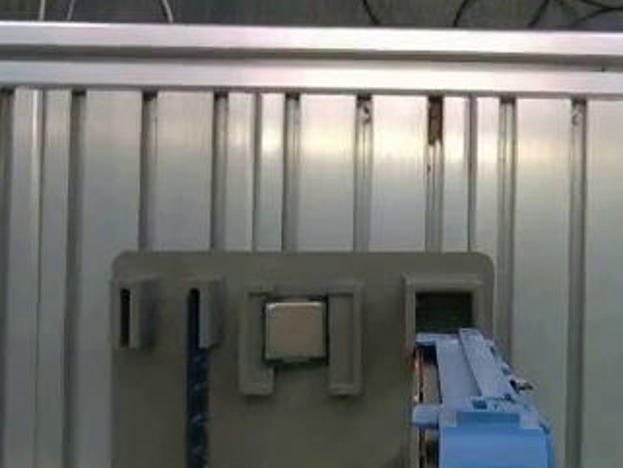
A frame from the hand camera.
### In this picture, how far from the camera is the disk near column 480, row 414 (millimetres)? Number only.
135

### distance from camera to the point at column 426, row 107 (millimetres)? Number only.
424

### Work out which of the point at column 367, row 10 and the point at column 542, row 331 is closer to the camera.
point at column 542, row 331

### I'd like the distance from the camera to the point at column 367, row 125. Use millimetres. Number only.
435

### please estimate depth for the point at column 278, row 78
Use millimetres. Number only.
436

